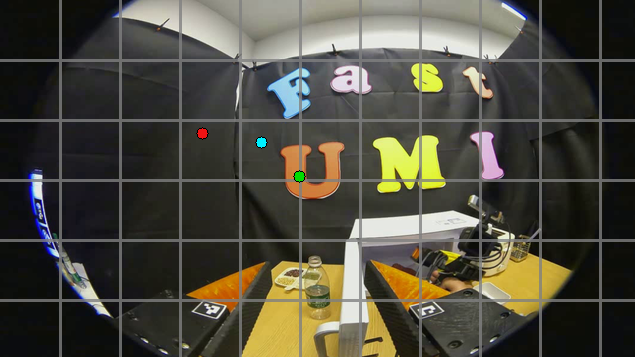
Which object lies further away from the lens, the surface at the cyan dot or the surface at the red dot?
surface at the cyan dot
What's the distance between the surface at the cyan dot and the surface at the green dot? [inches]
12.2
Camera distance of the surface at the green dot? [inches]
37.2
